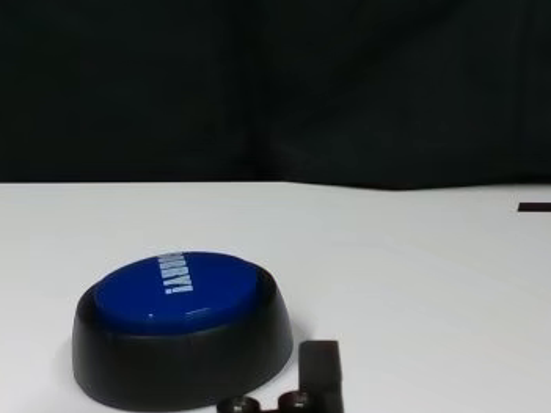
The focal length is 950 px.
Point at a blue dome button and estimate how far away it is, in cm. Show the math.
Position in the image: (184, 292)
Edge pixels: (96, 305), (256, 282)
Apparent span = sqrt((256 - 96)^2 + (305 - 282)^2) = 162 px
Physical span ≈ 6.2 cm
Depth = focal length * physical span / apparent span = 950 * 6.2 / 162 = 36.4 cm
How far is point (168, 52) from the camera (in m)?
0.590
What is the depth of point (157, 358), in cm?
34.2
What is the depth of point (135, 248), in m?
0.510
